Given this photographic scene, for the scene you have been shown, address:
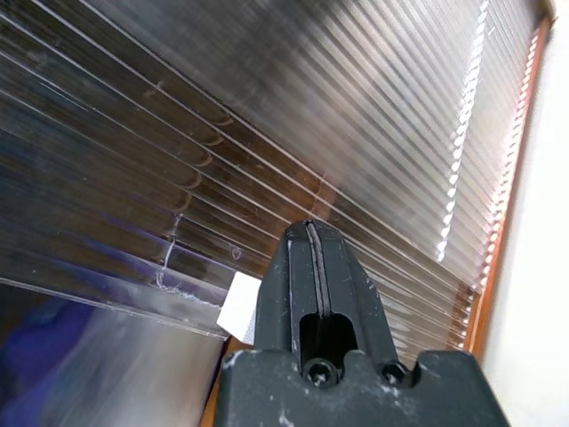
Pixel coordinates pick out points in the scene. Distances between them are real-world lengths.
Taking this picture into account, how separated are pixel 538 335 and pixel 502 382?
1.34 inches

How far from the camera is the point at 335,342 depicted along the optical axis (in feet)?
0.230

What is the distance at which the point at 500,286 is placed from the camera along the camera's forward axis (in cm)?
23.1

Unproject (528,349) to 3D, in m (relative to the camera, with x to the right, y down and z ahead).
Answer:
(0.141, 0.077, 0.198)

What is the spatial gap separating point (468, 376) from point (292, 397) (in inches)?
1.34

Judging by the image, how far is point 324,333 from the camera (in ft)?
0.229

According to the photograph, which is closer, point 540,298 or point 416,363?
point 416,363

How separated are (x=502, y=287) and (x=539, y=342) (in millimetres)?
41

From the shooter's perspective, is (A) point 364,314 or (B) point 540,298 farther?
(B) point 540,298

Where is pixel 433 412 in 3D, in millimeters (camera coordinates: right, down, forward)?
(25, 33, 59)

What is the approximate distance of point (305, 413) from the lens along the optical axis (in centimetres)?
6.0

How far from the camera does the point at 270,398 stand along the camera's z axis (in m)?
0.062

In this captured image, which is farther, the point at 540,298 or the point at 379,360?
the point at 540,298

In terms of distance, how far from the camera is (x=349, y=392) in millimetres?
64

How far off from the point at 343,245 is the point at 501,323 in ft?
0.617

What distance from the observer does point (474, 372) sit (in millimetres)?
68

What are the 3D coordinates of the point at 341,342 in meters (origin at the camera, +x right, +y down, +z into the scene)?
(0.012, 0.026, 0.070)

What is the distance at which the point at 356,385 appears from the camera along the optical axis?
65mm

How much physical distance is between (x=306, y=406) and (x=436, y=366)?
27 mm

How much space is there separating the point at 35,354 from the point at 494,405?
132 millimetres

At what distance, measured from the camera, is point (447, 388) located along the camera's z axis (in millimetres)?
64
